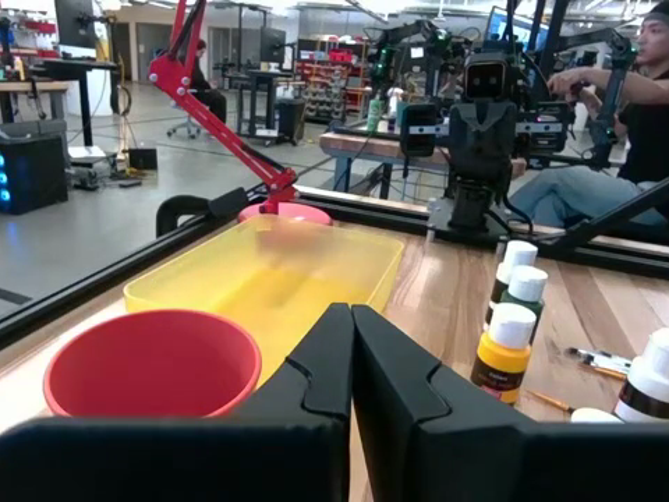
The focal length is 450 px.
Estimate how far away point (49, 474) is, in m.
0.04
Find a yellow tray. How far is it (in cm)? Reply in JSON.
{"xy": [265, 276], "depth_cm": 54.3}
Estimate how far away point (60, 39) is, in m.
3.43
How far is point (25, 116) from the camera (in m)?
3.56
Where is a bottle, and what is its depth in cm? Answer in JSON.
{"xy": [503, 349], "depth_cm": 30.6}
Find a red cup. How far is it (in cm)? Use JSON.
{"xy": [162, 363], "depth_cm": 23.3}
